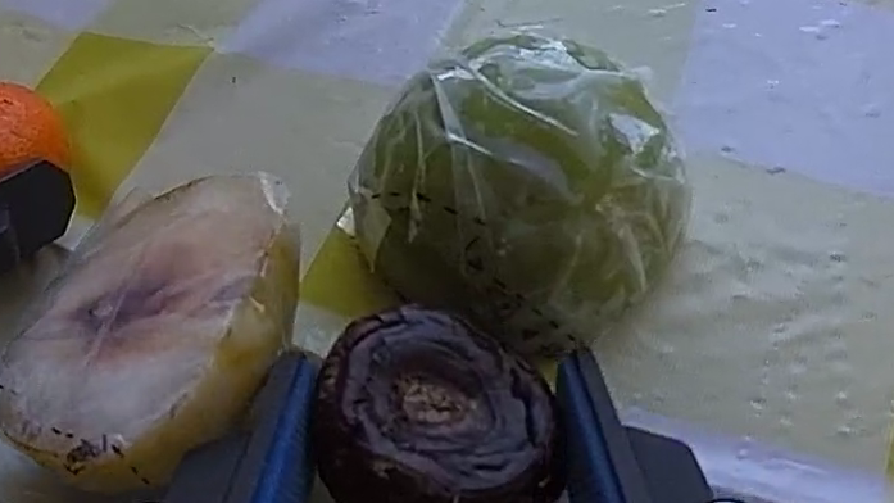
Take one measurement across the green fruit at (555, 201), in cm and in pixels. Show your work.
Physical span: about 5.5 cm
Edges: (385, 116), (669, 258)
Span in pixels = sqrt((669 - 385)^2 + (258 - 116)^2) = 318 px
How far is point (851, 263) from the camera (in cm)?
13.3
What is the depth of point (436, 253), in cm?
12.7
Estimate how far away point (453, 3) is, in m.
0.194
